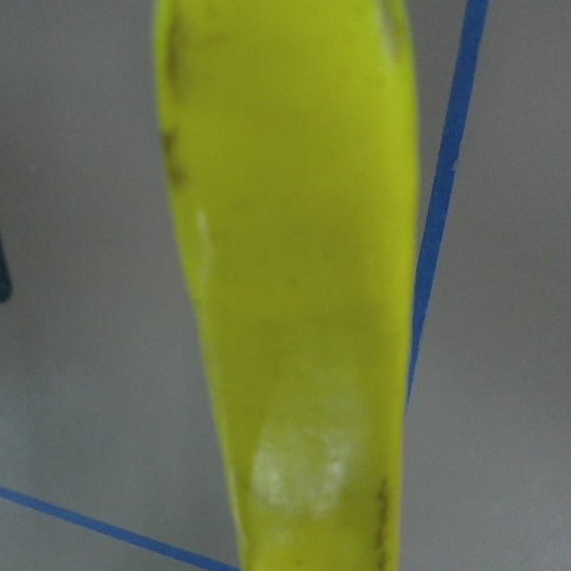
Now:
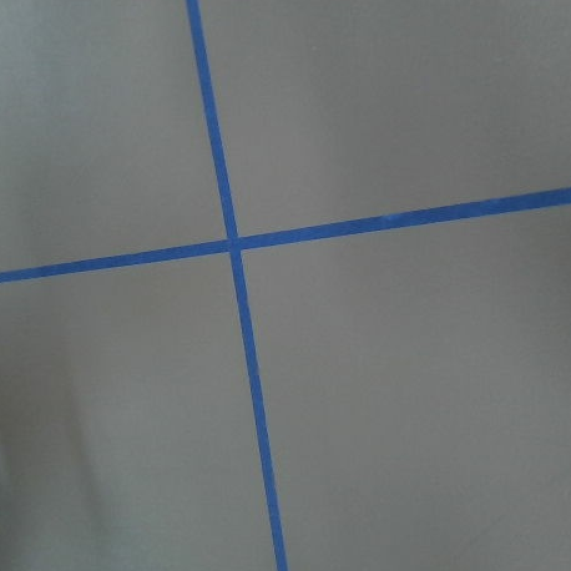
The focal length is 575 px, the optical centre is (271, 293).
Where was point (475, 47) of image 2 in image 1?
out of view
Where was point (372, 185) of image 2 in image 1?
out of view
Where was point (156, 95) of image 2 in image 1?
out of view
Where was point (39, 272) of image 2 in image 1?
out of view
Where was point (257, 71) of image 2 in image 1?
out of view
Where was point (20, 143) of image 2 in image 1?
out of view
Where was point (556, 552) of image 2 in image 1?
out of view
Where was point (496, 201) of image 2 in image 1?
out of view
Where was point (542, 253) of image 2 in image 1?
out of view
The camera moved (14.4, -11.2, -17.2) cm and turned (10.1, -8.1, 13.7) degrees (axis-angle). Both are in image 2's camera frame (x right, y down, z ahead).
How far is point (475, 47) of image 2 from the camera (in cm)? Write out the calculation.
Match in image 1: out of view, so can't triangulate
Depth ≈ 35.7 cm
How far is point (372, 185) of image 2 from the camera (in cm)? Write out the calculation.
Match in image 1: out of view, so can't triangulate
Depth ≈ 39.7 cm
